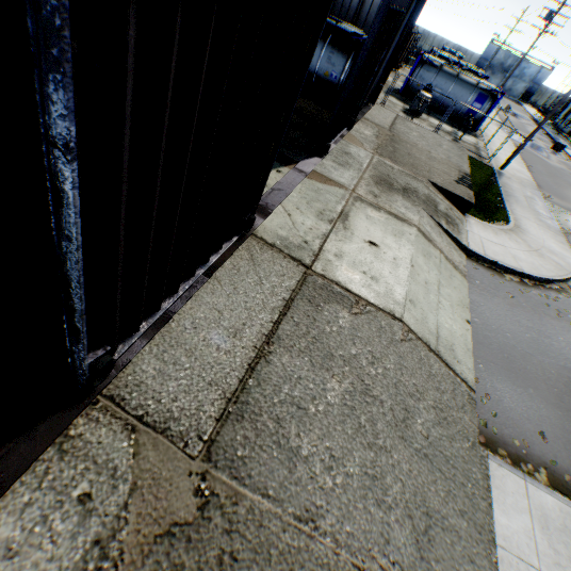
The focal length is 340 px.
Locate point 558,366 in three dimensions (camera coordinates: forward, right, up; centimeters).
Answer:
(951, 722, -214)

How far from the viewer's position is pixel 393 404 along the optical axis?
5.79 metres

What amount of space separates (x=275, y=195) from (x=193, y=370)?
5.44 m

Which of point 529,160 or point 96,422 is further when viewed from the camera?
point 529,160

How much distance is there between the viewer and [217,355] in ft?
17.0

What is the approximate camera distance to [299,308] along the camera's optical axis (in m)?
6.47

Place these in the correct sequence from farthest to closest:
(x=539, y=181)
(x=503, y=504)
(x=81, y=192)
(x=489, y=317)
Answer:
(x=539, y=181) → (x=489, y=317) → (x=503, y=504) → (x=81, y=192)

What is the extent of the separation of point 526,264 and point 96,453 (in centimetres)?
1446

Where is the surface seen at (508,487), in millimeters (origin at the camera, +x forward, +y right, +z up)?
(6141, 3777, -3422)

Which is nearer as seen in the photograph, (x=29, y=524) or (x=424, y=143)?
(x=29, y=524)

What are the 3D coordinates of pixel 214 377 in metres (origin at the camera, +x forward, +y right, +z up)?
(4.91, -1.03, -1.32)

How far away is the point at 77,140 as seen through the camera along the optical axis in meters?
2.11

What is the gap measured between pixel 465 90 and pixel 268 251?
2742 centimetres

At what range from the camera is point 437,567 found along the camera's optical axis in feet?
15.1

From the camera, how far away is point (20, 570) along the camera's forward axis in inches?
119

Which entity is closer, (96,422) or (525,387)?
(96,422)

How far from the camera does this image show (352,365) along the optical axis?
5996 mm

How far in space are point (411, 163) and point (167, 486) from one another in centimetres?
1484

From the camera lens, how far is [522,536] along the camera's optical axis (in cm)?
563

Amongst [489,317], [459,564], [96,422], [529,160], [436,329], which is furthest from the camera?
[529,160]

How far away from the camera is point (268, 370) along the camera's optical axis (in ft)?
17.5

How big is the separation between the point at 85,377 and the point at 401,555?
4384 mm

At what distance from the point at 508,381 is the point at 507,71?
7444 centimetres
